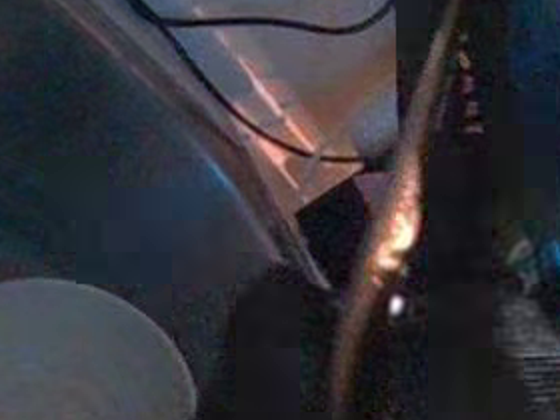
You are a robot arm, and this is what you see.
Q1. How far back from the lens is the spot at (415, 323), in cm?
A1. 8.9

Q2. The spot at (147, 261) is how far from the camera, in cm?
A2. 58.0

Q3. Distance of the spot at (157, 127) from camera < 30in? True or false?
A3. true

